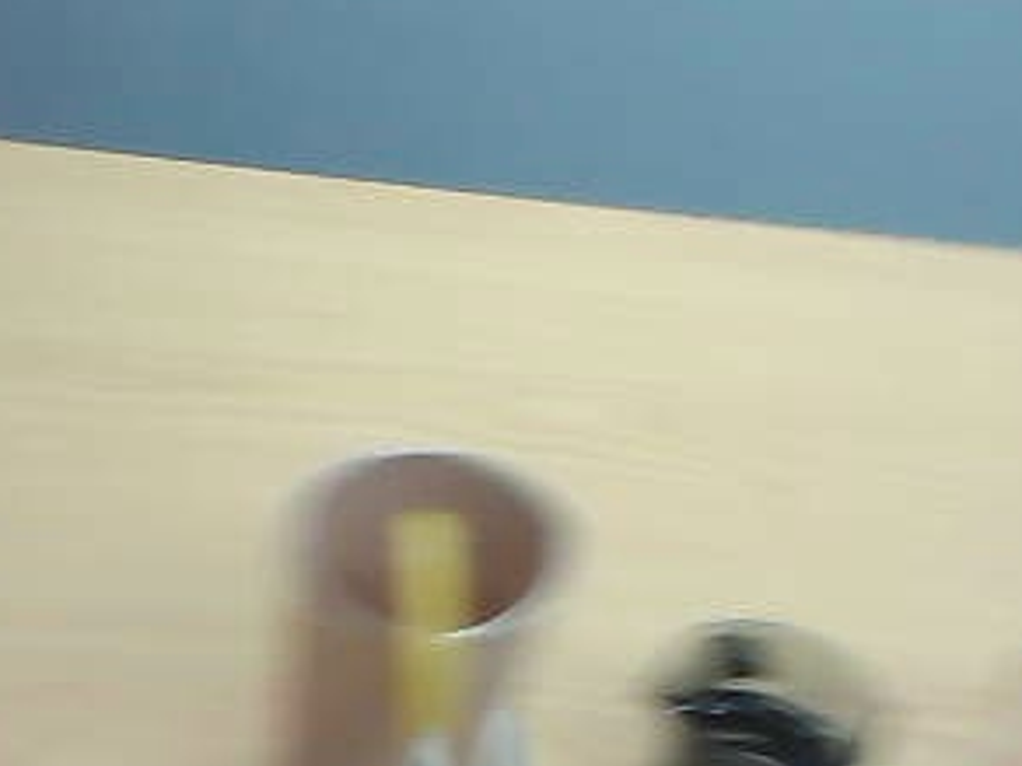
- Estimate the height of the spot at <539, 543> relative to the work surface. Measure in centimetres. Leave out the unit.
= 8.8
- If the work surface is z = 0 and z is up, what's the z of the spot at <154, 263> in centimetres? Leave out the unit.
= 0.0
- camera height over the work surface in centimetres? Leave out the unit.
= 35.4
